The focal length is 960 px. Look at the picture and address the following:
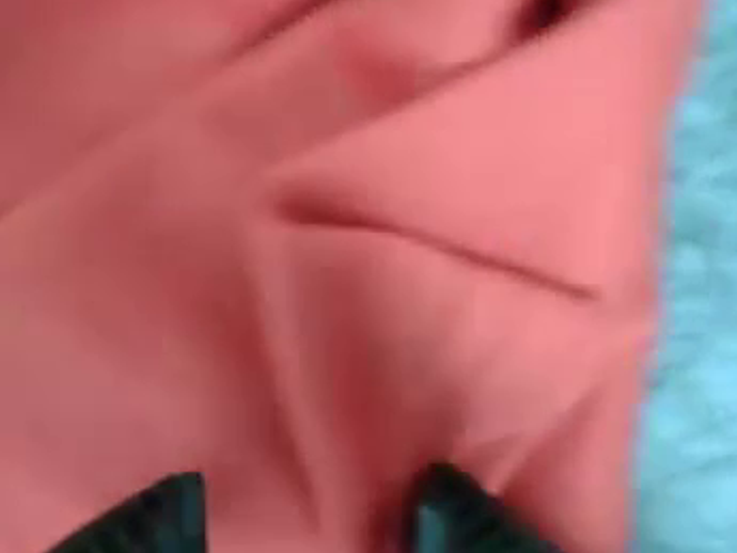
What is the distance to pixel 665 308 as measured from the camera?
135 millimetres

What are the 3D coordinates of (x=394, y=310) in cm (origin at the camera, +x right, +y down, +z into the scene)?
(0.3, 0.4, 12.3)

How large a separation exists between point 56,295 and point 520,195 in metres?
0.061

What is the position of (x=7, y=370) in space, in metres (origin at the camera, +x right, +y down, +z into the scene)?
(-0.049, 0.013, 0.126)

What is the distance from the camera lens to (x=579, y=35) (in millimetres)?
115

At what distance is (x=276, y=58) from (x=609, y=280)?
0.161 feet

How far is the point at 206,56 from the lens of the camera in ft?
0.381

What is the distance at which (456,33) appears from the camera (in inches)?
4.48

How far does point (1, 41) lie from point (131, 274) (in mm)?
33

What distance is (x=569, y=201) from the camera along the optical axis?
4.76 inches

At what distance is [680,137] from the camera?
13.0 centimetres

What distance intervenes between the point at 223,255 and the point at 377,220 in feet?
0.066

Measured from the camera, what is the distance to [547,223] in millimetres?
122

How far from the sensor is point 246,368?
5.02 inches

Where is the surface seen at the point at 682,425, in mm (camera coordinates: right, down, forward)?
(44, 21, 140)

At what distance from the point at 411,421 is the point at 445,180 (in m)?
0.032

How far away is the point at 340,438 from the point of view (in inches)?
5.02
